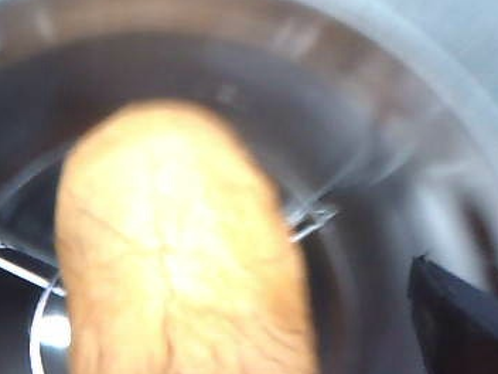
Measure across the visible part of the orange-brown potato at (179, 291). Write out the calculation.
Actual size ≈ 5.0 cm
Endpoints: (66, 305), (306, 277)
Size in pixels = √((306 − 66)² + (305 − 277)²) = 242 px
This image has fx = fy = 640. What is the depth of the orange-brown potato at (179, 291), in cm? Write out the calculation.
Depth = focal length × actual size ÷ size in pixels = 640 × 5.0 ÷ 242 = 13.2 cm
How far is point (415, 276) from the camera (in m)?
0.119
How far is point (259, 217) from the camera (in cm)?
13.1
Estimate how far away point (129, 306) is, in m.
0.121
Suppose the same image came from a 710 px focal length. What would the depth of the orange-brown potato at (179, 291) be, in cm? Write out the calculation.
Depth = focal length × actual size ÷ size in pixels = 710 × 5.0 ÷ 242 = 14.7 cm
